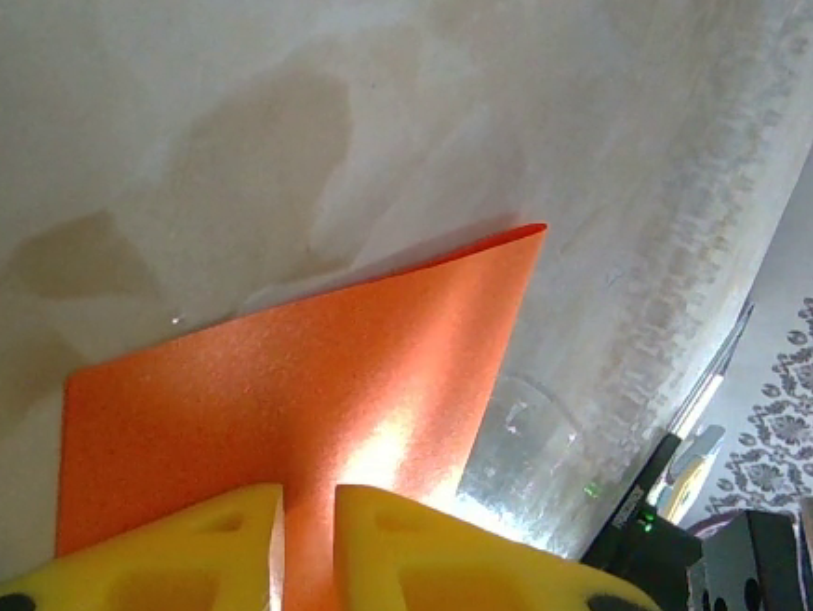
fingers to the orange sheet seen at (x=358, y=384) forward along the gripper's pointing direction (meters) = 0.016
